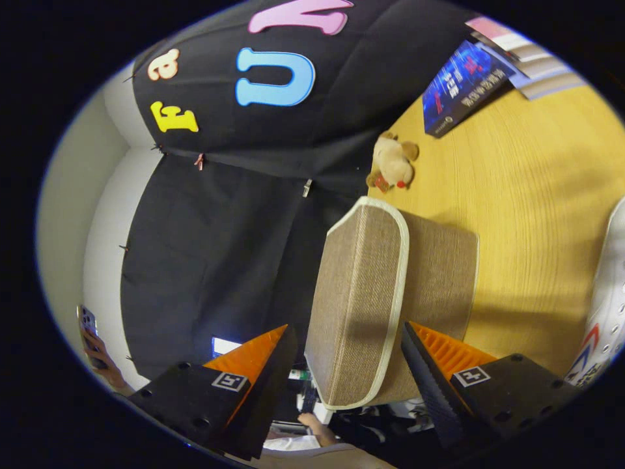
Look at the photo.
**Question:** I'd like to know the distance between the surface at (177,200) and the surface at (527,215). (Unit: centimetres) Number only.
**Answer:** 142.3

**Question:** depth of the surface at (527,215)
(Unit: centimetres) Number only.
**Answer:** 15.5

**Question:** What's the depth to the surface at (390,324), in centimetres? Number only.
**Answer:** 18.3

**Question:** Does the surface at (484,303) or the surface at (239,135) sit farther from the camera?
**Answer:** surface at (239,135)

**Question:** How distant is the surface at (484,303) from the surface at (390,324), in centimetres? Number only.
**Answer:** 14.4

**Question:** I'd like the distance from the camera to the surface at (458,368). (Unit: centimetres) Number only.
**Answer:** 6.3

